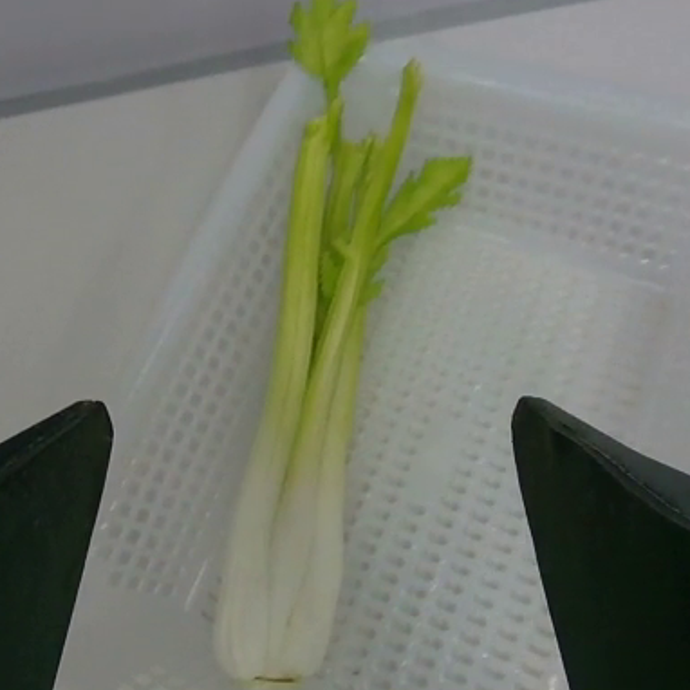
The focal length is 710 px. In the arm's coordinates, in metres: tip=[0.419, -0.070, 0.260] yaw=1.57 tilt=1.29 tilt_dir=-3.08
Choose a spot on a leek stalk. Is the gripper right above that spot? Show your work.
Leek stalk: pixel (297, 436)
Where the gripper would land: (414, 549)
Error right in the picture ~ -0.053 m
Error up in the picture ~ 0.051 m
Picture right, in the arm's axes = (cos(yaw), sin(yaw)) = (cos(1.57), sin(1.57)) = (0.001, 1.000)
Picture up, in the arm's axes = (-sin(yaw), cos(yaw)) = (-1.000, 0.001)
Move = error right * picture right + error up * picture up = -0.053 * (0.001, 1.000) + 0.051 * (-1.000, 0.001) = (-0.051, -0.053) m
Target = tip + move = (0.419, -0.070) + (-0.051, -0.053) = (0.368, -0.123) m
Length of the move = sqrt((-0.051)**2 + (-0.053)**2) = 0.074 m
Lined up (within 0.02 m)? 0.074 >= 0.02, so no
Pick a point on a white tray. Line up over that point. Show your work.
White tray: pixel (620, 309)
Where the gripper would land: (414, 549)
Error right in the picture ~ 0.119 m
Error up in the picture ~ 0.122 m
Picture right, in the arm's axes = (cos(yaw), sin(yaw)) = (cos(1.57), sin(1.57)) = (0.001, 1.000)
Picture up, in the arm's axes = (-sin(yaw), cos(yaw)) = (-1.000, 0.001)
Move = error right * picture right + error up * picture up = 0.119 * (0.001, 1.000) + 0.122 * (-1.000, 0.001) = (-0.122, 0.119) m
Target = tip + move = (0.419, -0.070) + (-0.122, 0.119) = (0.297, 0.049) m
Length of the move = sqrt((-0.122)**2 + 0.119**2) = 0.170 m
Lined up to begin with (within 0.02 m)? 0.170 >= 0.02, so no
